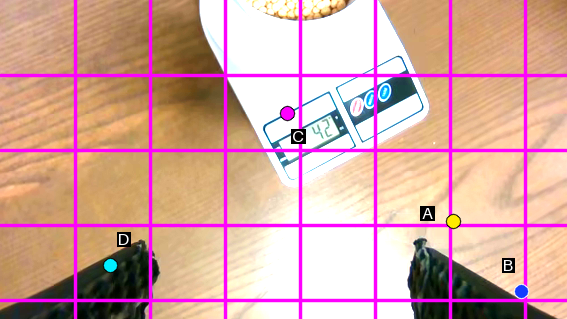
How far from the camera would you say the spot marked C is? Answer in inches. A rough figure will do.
10 in.
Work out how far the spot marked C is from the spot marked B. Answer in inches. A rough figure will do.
11 in.
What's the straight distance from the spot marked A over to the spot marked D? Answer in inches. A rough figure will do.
11 in.
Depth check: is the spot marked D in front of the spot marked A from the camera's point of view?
Yes.
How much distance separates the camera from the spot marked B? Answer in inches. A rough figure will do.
11 in.
